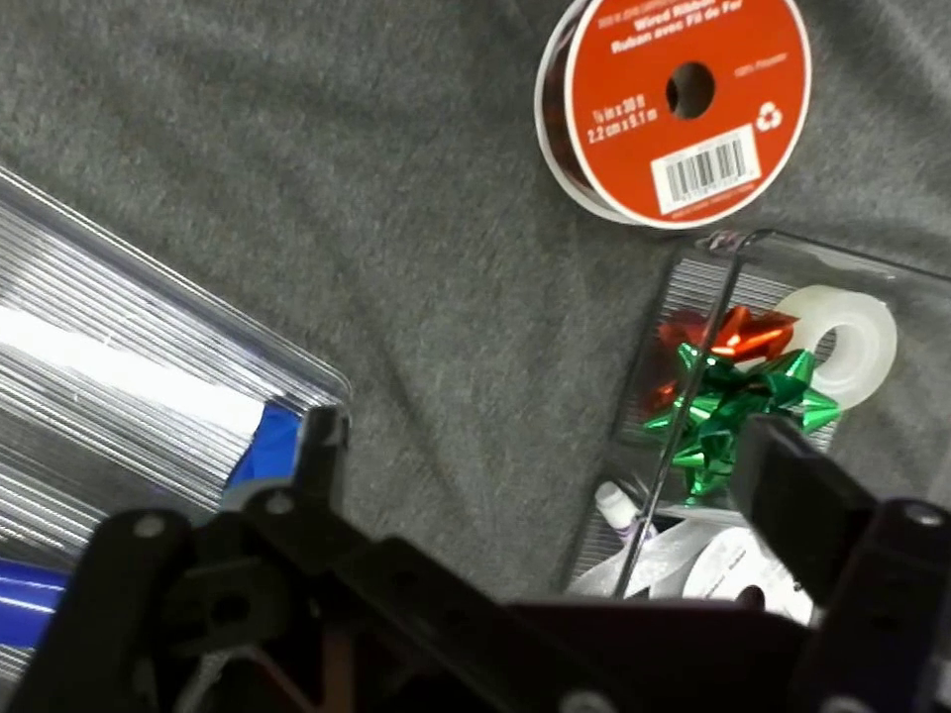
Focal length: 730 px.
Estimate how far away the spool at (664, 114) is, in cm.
27.4
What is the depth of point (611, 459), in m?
0.320
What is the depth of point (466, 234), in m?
0.286
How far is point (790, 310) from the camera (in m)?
0.305
